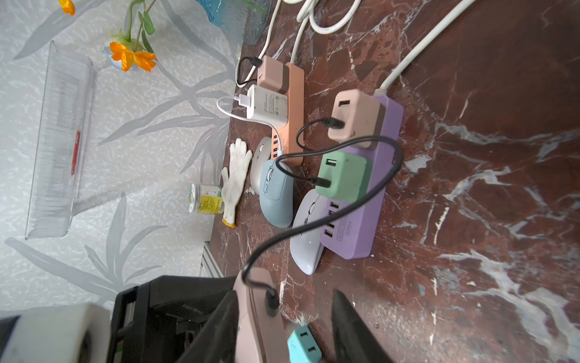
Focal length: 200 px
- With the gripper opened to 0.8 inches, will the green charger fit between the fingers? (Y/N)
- N
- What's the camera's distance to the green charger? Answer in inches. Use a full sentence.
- In camera coordinates, the green charger has a depth of 6.9 inches.
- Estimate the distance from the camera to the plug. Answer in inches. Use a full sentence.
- In camera coordinates, the plug has a depth of 4.5 inches.
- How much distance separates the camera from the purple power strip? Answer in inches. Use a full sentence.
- By my estimate, the purple power strip is 8.0 inches from the camera.
